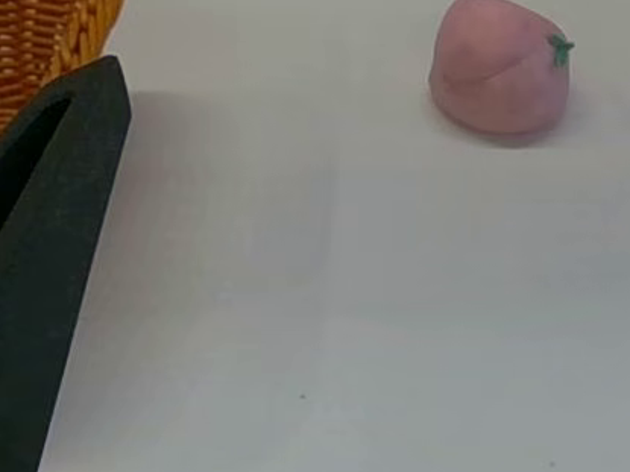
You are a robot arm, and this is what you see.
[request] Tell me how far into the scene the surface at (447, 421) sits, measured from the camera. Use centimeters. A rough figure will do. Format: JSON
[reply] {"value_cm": 30}
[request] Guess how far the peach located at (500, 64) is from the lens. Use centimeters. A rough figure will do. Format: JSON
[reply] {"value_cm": 36}
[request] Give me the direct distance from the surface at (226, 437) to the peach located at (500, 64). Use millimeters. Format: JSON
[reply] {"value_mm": 168}
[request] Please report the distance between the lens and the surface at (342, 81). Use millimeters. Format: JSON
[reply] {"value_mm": 426}
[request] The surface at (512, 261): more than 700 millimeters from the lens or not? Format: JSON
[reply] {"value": false}
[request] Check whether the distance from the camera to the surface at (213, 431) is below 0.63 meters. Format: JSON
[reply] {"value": true}
